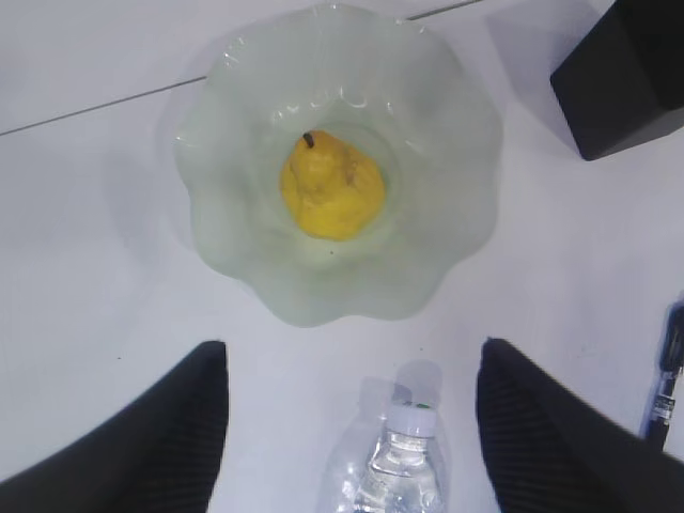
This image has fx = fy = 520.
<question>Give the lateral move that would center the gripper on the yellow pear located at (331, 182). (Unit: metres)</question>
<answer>left: 0.010 metres</answer>
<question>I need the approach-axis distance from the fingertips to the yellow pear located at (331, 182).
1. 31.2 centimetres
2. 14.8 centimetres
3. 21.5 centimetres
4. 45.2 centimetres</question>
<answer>3</answer>
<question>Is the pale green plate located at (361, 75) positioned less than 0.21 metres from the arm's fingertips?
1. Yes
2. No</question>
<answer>2</answer>
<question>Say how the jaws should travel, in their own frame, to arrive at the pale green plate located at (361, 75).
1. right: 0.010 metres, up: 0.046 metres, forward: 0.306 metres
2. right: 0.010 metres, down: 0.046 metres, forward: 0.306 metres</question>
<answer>1</answer>
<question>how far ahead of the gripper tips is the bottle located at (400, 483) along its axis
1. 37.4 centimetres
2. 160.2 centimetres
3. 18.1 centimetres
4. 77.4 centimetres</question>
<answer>3</answer>
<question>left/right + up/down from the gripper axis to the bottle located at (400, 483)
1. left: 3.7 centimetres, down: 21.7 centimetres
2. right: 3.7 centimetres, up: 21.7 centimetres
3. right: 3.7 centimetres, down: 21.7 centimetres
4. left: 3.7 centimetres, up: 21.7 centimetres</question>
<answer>3</answer>
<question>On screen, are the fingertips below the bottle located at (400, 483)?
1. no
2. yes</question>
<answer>1</answer>
